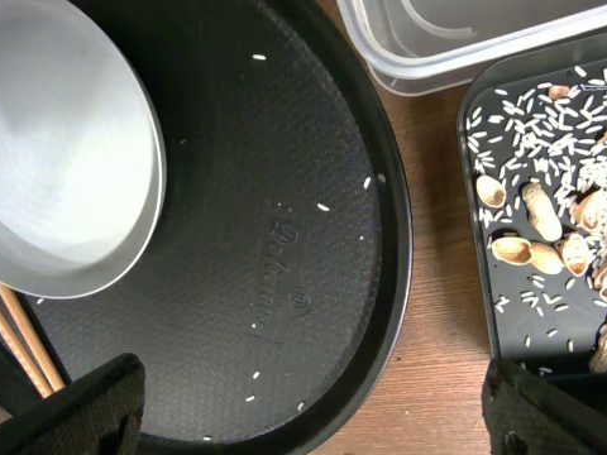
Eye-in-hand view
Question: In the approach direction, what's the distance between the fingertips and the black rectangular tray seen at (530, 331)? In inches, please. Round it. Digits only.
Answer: 4

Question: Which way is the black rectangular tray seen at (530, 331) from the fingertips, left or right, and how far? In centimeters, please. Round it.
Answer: 12 to the right

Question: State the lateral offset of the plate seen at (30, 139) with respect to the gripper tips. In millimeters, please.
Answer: 183 to the left

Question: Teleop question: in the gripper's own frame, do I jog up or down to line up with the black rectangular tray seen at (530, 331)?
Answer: down

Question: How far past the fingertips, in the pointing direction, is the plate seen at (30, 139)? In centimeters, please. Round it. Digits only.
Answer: 19

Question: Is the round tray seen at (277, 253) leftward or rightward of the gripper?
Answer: left

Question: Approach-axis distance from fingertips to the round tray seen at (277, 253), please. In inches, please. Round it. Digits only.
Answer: 6

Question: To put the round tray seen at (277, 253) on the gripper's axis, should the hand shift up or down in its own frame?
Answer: down

